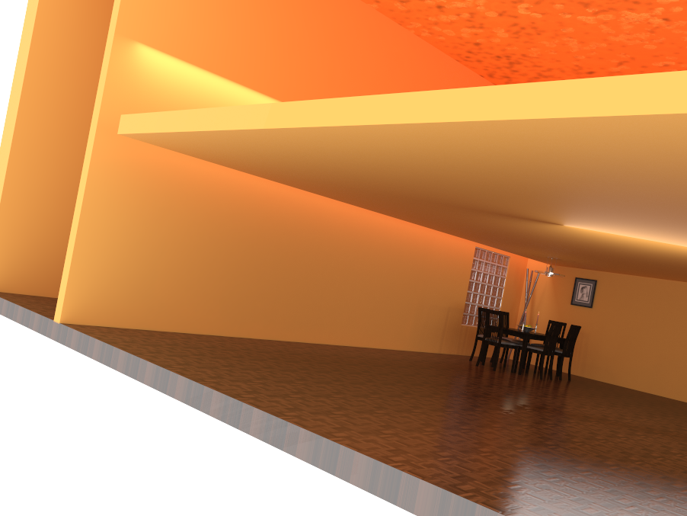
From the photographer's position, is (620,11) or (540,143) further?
(620,11)

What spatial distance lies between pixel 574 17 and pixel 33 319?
21.5ft

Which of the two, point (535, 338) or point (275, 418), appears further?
point (535, 338)

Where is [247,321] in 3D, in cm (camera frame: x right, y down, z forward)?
(-107, 71, 752)

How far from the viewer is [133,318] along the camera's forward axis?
256 inches

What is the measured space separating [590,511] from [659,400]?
6911 mm

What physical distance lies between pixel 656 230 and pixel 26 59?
6.69 metres

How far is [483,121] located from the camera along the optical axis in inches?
127

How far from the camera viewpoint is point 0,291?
296 inches

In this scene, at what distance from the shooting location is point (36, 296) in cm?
779

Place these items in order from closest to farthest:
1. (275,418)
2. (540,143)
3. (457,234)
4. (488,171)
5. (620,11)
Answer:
1. (540,143)
2. (275,418)
3. (488,171)
4. (620,11)
5. (457,234)

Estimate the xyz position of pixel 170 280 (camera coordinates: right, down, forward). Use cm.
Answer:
(-173, 23, 676)

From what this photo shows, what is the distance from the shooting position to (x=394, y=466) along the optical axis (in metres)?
3.31

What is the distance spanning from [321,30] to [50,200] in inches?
146

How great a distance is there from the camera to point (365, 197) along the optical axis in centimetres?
698

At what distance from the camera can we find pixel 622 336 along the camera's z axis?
10.5 meters

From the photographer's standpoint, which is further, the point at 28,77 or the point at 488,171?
the point at 28,77

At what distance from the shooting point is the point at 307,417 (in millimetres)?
4035

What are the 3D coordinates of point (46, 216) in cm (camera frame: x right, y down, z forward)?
(-345, -48, 780)

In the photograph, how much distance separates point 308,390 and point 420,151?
6.38 ft

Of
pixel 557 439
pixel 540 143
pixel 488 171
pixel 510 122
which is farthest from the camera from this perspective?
pixel 557 439

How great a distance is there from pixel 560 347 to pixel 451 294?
1.78m

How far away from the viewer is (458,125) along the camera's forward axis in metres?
3.39
